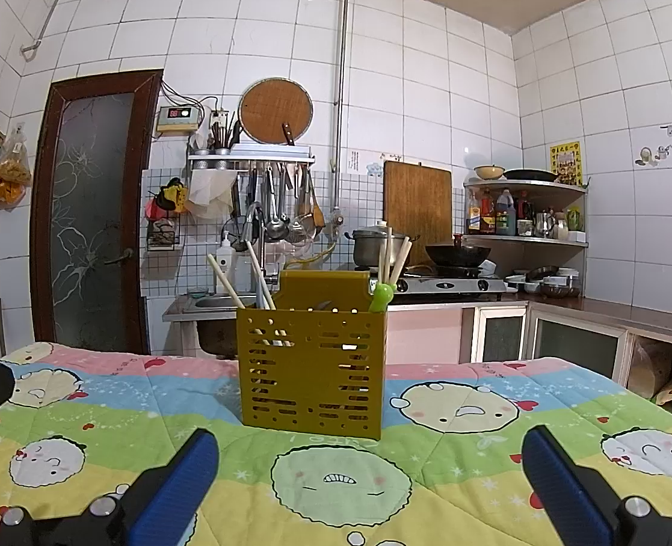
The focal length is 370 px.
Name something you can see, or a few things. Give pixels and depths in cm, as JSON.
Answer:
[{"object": "green-handled utensil", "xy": [381, 294], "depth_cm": 34.3}, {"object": "yellow slotted utensil holder", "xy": [309, 369], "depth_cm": 35.9}]

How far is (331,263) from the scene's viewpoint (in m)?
1.830

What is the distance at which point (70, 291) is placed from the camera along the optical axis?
1.478 metres

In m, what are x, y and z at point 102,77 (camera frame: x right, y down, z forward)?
(-1.212, -1.046, 1.436)

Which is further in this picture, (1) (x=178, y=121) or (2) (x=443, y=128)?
(2) (x=443, y=128)

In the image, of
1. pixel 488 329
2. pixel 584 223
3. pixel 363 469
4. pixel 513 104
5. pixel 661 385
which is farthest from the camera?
pixel 513 104

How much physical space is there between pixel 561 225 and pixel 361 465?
77.78 inches

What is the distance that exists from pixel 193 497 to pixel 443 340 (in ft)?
4.965

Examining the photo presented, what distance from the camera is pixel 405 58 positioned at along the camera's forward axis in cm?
195.5

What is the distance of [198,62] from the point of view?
5.220ft

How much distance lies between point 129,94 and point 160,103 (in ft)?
0.661

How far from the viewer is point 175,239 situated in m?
1.587

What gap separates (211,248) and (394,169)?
1.027m

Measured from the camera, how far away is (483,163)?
216.2cm

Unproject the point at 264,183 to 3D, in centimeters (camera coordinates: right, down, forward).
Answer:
(-33.2, -41.8, 166.2)

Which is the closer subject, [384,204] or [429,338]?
[429,338]

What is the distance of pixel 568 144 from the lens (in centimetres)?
188.5

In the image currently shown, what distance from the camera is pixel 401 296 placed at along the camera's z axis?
144.2cm
